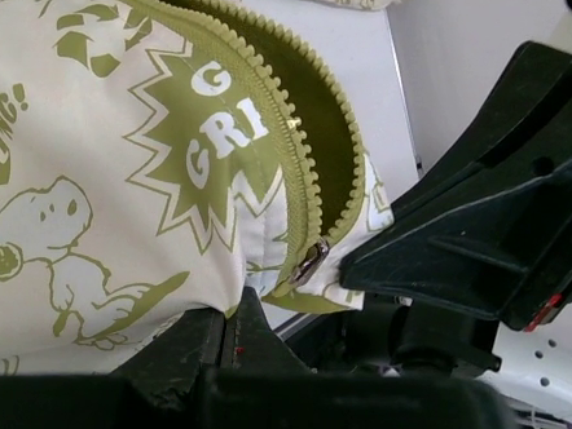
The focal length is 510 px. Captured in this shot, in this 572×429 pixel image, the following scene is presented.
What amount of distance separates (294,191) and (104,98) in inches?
2.01

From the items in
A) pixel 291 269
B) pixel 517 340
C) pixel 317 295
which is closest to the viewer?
pixel 291 269

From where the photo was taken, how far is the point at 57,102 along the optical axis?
12.0cm

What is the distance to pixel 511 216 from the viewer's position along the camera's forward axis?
0.199 m

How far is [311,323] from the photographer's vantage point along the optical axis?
49.5 cm

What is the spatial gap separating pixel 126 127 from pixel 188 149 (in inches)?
0.67

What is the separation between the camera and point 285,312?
475mm

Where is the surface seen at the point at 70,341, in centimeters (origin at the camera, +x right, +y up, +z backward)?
(-5.6, -3.3, -12.8)

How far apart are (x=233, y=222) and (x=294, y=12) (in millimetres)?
455

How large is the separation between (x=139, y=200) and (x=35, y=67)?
0.144ft

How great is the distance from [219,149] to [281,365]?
1.96 inches

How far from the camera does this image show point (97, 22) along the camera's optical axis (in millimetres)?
125

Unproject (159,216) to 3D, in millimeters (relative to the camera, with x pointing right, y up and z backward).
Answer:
(-29, 0, -115)

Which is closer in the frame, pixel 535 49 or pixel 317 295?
pixel 317 295

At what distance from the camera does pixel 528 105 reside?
0.649ft

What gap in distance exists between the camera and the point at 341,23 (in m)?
0.579

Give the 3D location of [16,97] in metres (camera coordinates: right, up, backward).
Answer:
(-0.067, 0.029, -0.122)

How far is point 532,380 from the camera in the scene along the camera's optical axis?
0.415 metres

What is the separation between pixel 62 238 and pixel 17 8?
0.062m

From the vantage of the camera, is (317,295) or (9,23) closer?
(9,23)

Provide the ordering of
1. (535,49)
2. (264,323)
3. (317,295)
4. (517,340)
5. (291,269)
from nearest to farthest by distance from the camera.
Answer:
1. (264,323)
2. (291,269)
3. (317,295)
4. (535,49)
5. (517,340)

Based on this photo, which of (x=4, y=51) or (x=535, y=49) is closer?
(x=4, y=51)

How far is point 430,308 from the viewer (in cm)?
44.8
